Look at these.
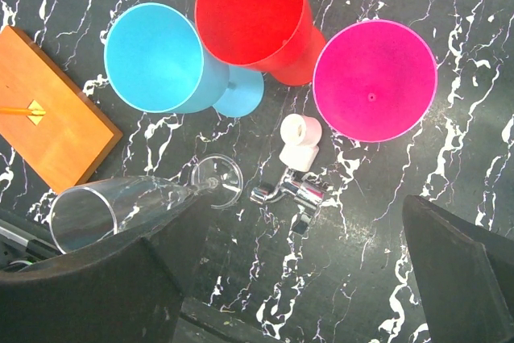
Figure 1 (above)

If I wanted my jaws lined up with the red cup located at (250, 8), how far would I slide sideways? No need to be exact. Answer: 2 inches to the left
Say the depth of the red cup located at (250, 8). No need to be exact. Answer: 12 inches
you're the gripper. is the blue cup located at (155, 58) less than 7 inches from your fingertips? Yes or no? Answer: no
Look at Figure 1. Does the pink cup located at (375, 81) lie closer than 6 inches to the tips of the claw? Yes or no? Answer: no
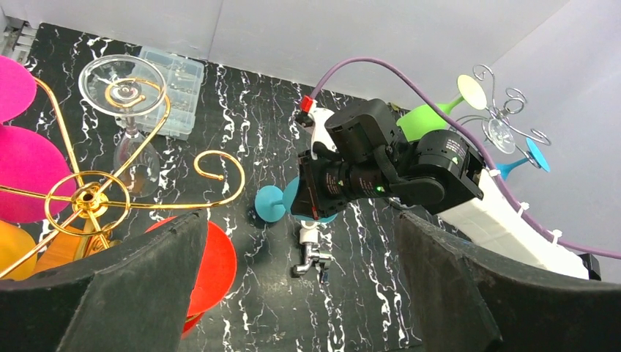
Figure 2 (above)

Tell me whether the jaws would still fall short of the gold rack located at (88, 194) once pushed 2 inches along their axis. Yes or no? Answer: yes
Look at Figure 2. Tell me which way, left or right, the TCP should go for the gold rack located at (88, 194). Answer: left
